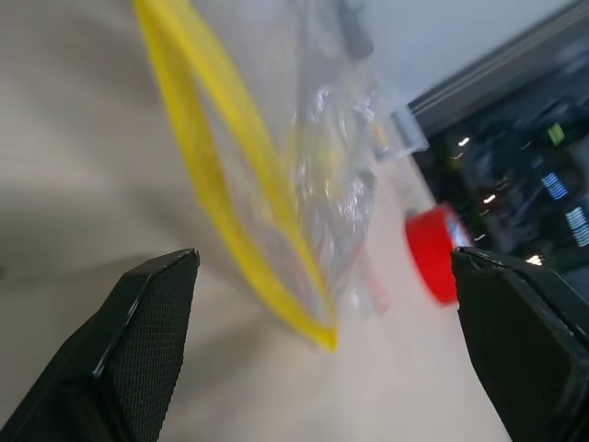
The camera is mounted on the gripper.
[request] Which one is farther, camera-wise: point (170, 294) or point (106, 414)?
[reply] point (170, 294)
[request] Which one is farther, camera-wise: point (166, 336) or point (144, 208)?
[reply] point (144, 208)
[request] Which one is farther, camera-wise: point (468, 76) or point (505, 348)?
[reply] point (468, 76)
[request] Is the gap between the camera and point (403, 245) smaller than 80 cm?
[reply] yes
